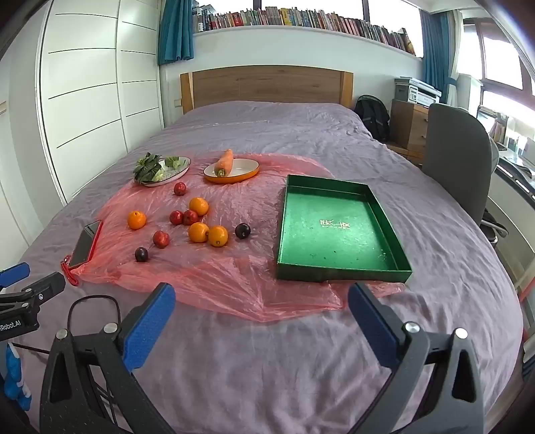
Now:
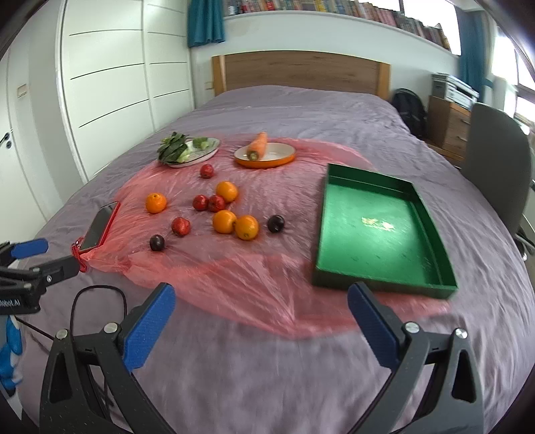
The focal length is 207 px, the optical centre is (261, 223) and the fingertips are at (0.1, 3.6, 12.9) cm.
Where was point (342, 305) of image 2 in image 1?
[303, 293]
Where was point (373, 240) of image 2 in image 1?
[330, 238]
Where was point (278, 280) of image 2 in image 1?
[247, 276]
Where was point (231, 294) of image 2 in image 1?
[209, 291]
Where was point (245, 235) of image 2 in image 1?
[217, 242]
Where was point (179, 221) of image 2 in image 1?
[159, 234]
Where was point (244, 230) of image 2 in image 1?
[216, 238]
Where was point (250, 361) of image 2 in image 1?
[230, 344]
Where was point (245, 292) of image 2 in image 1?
[221, 289]
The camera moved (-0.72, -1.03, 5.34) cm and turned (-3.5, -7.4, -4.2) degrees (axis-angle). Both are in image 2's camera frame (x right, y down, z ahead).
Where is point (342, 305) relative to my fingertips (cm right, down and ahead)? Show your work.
Match in image 1: (303, 293)
Lens distortion: too large to triangulate
Estimated depth ≈ 21.5 cm
Right of the camera ≈ 9.5 cm
Down from the camera ≈ 9.6 cm
Offset = (right, down, depth) - fingertips = (9.5, 9.6, 21.5) - (0.1, 3.6, 12.9) = (9.4, 6.0, 8.6) cm
Between the fingers? no
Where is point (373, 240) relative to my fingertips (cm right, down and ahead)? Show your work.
Match in image 1: (330, 238)
Lens distortion: too large to triangulate
Estimated depth ≈ 29.8 cm
Right of the camera ≈ 18.1 cm
Down from the camera ≈ 2.8 cm
Offset = (right, down, depth) - fingertips = (18.1, 2.8, 29.8) - (0.1, 3.6, 12.9) = (18.0, -0.8, 16.9) cm
Between the fingers? no
